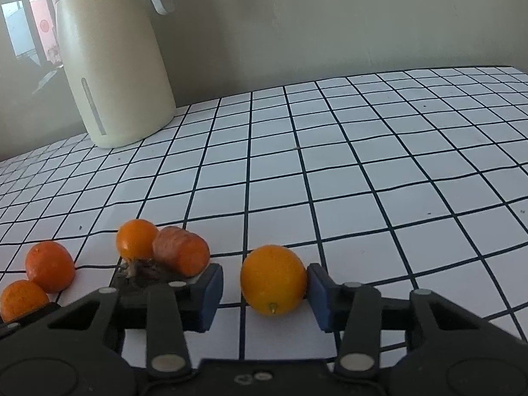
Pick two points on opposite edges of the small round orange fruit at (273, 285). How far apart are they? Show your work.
Actual span ≈ 3.3 cm
Edge pixels: (273, 245), (273, 315)
Apparent span = 315 - 245 = 70 px
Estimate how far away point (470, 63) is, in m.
0.440
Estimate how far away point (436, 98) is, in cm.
33.6
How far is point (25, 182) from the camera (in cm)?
37.5
